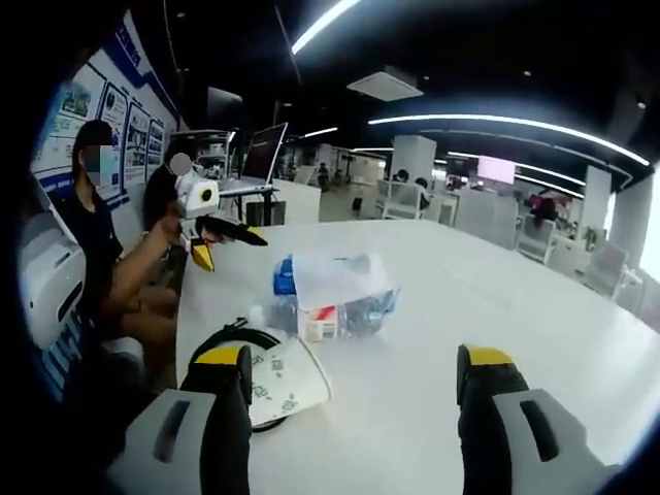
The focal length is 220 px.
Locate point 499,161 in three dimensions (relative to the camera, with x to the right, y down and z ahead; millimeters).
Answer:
(2442, -1481, 2765)

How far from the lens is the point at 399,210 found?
297.2 centimetres

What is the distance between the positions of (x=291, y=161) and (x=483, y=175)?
4.374 metres

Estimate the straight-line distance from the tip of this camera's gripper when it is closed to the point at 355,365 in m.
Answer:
0.144

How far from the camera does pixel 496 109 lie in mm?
2702

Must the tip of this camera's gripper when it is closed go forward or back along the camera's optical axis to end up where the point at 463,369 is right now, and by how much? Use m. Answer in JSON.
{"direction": "back", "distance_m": 0.044}

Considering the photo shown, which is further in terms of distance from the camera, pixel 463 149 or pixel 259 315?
pixel 463 149

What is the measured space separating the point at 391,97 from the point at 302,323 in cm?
425.8

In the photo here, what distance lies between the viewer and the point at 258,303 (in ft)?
1.094

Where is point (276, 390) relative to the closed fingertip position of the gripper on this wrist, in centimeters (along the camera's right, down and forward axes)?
(-6.8, 5.1, 1.0)

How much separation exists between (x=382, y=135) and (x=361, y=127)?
57.3cm

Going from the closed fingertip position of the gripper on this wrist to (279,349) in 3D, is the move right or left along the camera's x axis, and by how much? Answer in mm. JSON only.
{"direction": "left", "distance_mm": 70}

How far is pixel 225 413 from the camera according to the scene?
2.08 inches

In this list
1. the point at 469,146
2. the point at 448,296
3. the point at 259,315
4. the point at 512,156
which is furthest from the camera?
the point at 469,146

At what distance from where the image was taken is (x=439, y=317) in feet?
1.161

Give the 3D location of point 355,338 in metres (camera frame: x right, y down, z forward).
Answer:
(0.007, 0.121, 0.291)

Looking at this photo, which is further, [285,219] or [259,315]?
[285,219]

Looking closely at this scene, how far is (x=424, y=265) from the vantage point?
1.872 ft

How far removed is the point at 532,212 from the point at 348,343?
277.1 centimetres

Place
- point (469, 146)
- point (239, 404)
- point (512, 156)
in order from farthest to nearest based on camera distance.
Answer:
point (469, 146) → point (512, 156) → point (239, 404)

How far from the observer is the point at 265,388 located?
135 millimetres

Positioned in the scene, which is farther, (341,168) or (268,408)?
(341,168)

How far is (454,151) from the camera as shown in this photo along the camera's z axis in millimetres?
4453

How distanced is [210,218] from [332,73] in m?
3.898

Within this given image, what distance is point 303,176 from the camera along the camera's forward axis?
9.072ft

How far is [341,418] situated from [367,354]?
102 millimetres

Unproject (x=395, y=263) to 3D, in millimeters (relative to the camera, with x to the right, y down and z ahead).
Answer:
(118, 30, 565)
